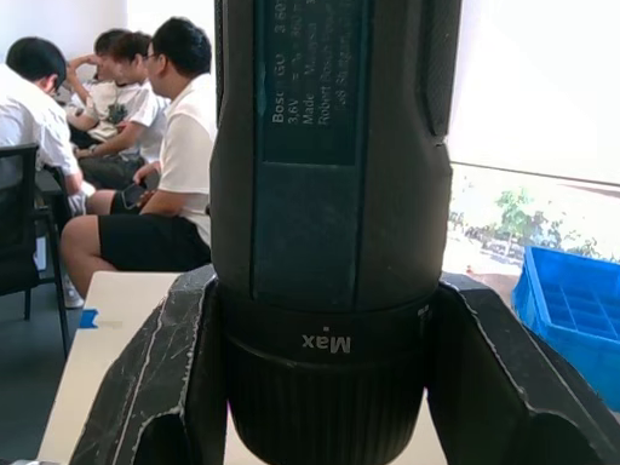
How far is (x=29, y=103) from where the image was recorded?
57.98 inches

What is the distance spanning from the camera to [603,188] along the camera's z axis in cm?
97.1

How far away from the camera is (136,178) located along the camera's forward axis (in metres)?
1.513

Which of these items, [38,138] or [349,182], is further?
[38,138]

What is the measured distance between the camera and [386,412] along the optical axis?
0.267 feet

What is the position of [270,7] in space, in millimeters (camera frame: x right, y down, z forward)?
(-5, -29, 61)

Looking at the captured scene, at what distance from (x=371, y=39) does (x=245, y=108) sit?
0.019m

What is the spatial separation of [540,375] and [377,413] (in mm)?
28

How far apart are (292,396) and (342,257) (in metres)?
0.025

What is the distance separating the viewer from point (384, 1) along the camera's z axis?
60mm

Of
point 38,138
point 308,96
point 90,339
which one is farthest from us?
point 38,138

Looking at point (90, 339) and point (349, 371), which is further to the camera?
point (90, 339)

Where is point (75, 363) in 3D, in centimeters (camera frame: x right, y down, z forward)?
(-23.8, 13.3, 46.9)

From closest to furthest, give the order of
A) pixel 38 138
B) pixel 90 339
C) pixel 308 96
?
pixel 308 96 → pixel 90 339 → pixel 38 138

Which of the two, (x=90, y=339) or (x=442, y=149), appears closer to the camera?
(x=442, y=149)

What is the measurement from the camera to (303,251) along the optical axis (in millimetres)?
68

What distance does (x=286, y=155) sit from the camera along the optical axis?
0.065 metres

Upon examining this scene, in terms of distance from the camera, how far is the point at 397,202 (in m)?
0.067

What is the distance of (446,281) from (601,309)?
0.691 meters

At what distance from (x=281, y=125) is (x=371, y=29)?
0.66 inches

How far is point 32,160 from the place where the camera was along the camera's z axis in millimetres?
1221

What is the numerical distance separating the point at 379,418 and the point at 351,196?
40mm

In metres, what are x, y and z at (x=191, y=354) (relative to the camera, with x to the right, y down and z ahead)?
(-0.016, 0.017, 0.064)
